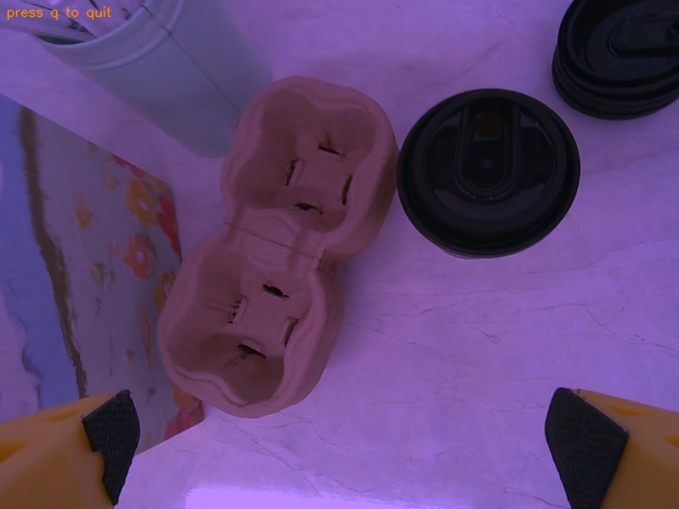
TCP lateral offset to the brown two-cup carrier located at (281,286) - 37 mm left
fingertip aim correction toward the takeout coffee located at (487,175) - 73 mm right; 18 mm up
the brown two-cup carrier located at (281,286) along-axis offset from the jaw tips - 172 mm
